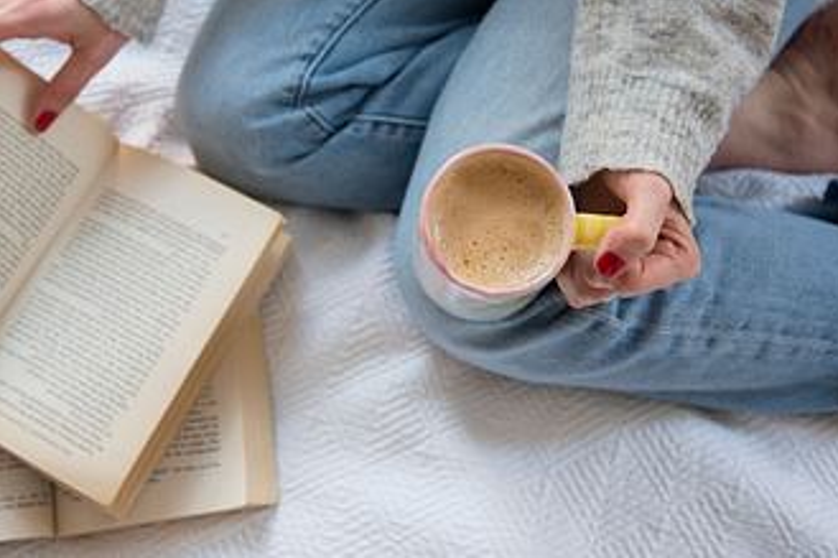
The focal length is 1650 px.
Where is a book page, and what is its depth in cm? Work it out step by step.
Pixel: (115, 322)
Endpoints: (24, 457), (212, 182)
Size in the image = sqrt((212 - 24)**2 + (457 - 182)**2) = 333 px
Real size ~ 18.0 cm
Depth = focal length * real size / size in the image = 1650 * 18.0 / 333 = 89.2 cm
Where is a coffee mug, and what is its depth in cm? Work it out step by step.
Pixel: (497, 230)
Endpoints: (421, 286), (564, 184)
Size in the image = sqrt((564 - 421)**2 + (286 - 184)**2) = 176 px
Real size ~ 8.4 cm
Depth = focal length * real size / size in the image = 1650 * 8.4 / 176 = 78.8 cm
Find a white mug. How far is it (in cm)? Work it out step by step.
Pixel: (551, 230)
Endpoints: (421, 286), (569, 189)
Size in the image = sqrt((569 - 421)**2 + (286 - 189)**2) = 177 px
Real size ~ 8.4 cm
Depth = focal length * real size / size in the image = 1650 * 8.4 / 177 = 78.3 cm
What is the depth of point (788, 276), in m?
0.879
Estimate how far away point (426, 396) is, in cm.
93.2
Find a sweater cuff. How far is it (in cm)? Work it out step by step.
Pixel: (640, 131)
Endpoints: (566, 123), (717, 141)
Size in the image = sqrt((717 - 566)**2 + (141 - 123)**2) = 152 px
Real size ~ 7.3 cm
Depth = focal length * real size / size in the image = 1650 * 7.3 / 152 = 79.2 cm
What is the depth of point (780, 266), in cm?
88.2
